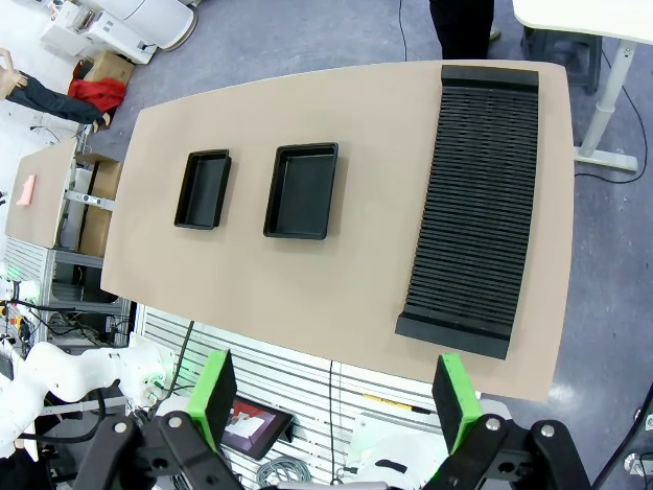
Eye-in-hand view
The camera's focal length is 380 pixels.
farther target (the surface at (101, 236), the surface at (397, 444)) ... The surface at (101, 236).
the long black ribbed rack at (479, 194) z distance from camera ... 569 mm.
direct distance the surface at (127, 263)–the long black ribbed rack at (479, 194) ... 923 mm.
